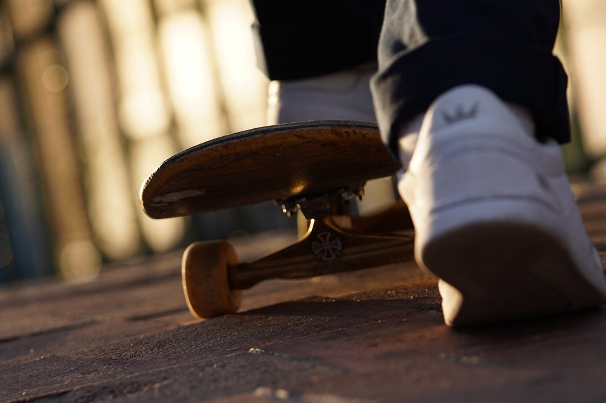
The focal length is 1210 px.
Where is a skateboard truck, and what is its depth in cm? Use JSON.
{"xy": [296, 258], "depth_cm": 90.8}
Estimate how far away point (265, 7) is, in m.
0.901
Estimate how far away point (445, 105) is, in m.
0.613
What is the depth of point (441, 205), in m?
0.596
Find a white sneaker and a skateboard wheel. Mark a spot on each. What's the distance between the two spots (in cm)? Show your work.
White sneaker: pixel (323, 97), depth ≈ 89.7 cm
Skateboard wheel: pixel (209, 279), depth ≈ 88.5 cm
Gap in the image plane ≈ 15.9 cm
Depth gap = 89.7 − 88.5 = 1.2 cm
Straight-line distance = √(gap in the image plane² + depth gap²) = √(15.9² + 1.2²) = 15.9 cm
